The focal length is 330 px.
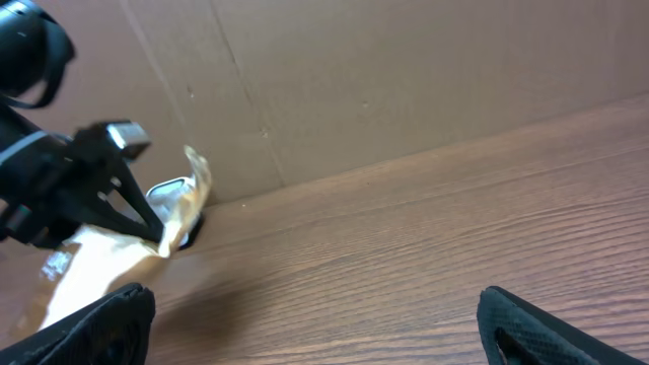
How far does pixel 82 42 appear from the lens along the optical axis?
1.874 feet

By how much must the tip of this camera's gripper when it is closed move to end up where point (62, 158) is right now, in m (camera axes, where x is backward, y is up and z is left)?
(-0.141, 0.051, 0.187)

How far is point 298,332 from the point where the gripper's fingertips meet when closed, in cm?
26.2

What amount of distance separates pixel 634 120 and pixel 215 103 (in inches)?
26.55

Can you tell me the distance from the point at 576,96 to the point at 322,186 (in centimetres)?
46.1

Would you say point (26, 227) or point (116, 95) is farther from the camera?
point (116, 95)

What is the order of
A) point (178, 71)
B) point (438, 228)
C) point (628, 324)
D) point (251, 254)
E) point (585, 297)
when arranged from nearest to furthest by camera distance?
1. point (628, 324)
2. point (585, 297)
3. point (438, 228)
4. point (251, 254)
5. point (178, 71)

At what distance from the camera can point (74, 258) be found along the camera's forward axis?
260 millimetres

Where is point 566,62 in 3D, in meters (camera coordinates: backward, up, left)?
(-0.532, 0.194, -0.400)

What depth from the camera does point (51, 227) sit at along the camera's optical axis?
0.26m

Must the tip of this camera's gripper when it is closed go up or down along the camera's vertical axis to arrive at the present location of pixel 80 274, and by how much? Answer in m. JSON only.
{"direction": "down", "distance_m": 0.039}

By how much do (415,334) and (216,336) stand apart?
21.1 centimetres

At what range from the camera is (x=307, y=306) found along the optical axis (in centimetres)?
35.6

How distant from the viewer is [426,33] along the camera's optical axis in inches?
20.90

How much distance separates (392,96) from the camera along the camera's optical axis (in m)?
0.58

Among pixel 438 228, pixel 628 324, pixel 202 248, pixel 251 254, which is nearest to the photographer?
pixel 628 324

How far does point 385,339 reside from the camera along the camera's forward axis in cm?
29.2

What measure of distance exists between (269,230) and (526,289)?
1.176ft

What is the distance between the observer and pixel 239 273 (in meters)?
0.45

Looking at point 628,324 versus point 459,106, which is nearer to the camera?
point 628,324

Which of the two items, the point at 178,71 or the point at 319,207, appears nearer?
the point at 319,207

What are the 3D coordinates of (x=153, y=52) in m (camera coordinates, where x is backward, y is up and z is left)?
(-0.570, 0.225, 0.293)

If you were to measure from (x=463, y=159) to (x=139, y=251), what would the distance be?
1.572ft

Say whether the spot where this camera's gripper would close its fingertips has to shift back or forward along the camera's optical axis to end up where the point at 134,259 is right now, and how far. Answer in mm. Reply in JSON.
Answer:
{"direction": "forward", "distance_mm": 182}

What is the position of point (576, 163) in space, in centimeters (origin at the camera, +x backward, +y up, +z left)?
(-43.5, 2.3, -34.0)

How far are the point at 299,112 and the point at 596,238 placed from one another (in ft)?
1.49

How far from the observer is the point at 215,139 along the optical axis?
632 mm
